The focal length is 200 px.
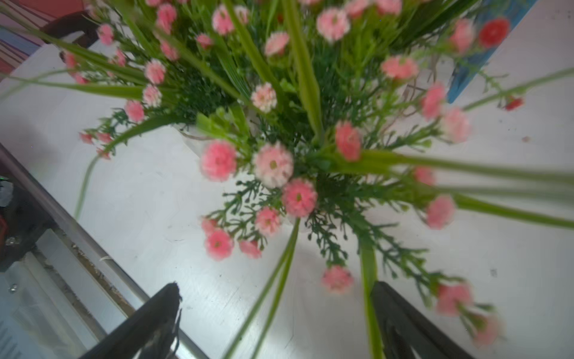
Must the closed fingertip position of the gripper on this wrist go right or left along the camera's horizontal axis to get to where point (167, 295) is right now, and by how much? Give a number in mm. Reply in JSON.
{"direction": "left", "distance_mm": 45}

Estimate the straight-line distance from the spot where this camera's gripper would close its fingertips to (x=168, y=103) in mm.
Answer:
116

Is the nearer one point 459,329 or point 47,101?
point 459,329

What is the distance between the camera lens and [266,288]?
7.46 inches

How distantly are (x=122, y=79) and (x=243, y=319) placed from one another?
19.8cm

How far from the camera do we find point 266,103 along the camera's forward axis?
8.3 centimetres

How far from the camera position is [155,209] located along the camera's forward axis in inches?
9.32

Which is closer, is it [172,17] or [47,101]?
[172,17]

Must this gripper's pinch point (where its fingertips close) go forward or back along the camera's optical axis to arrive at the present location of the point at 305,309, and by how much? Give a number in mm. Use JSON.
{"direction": "forward", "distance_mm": 85}

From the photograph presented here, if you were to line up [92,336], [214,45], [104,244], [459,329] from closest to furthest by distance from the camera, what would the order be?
[214,45], [459,329], [92,336], [104,244]

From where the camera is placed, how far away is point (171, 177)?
25.0 cm

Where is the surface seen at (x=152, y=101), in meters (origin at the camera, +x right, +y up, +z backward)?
(-0.071, 0.040, -0.111)

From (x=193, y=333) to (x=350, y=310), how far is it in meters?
0.143

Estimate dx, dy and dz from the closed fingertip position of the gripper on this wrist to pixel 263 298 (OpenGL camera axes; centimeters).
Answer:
(-1.6, -5.2, -9.1)

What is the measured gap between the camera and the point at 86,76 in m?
0.132

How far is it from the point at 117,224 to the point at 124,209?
0.018m

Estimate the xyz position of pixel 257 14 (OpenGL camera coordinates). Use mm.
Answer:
(-10, 66, -87)

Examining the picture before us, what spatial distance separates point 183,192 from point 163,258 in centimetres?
7.0

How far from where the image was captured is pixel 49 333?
7.80 inches

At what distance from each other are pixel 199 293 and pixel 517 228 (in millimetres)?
304

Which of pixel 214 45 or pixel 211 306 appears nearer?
pixel 214 45

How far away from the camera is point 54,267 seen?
227 mm

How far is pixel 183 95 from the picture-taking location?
121mm

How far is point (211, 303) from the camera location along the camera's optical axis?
7.55 inches

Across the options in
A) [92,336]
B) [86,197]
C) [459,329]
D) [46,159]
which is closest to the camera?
[459,329]

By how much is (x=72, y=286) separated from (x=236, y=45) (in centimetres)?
28.9

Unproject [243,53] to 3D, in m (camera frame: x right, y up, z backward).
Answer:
(-0.016, 0.053, -0.091)
